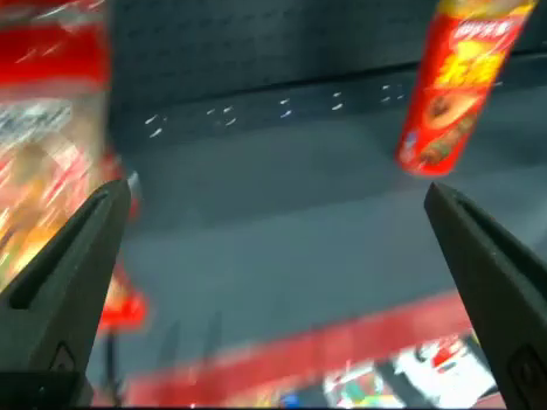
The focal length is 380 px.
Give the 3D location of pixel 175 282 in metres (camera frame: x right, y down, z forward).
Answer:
(-0.079, 0.063, 0.308)

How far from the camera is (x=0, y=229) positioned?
0.833ft

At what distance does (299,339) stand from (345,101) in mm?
334

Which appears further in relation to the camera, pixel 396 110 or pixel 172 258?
pixel 396 110

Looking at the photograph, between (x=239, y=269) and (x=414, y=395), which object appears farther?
(x=414, y=395)

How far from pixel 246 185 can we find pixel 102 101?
0.16 meters

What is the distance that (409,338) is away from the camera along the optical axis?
0.30 m

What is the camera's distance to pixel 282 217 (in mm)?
369

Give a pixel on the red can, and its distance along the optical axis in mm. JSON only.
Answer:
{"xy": [454, 80], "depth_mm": 363}

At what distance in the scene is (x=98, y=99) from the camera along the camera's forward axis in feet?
1.02

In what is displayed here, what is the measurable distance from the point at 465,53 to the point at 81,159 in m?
0.34

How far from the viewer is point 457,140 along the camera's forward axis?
0.40m

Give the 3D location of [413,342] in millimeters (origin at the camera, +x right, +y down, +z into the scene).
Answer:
(109, 108, 306)

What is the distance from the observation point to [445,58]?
0.35m

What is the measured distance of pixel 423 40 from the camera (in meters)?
0.51

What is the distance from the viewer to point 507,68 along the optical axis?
577 millimetres

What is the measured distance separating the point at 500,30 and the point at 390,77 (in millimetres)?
180

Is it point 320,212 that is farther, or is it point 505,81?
point 505,81
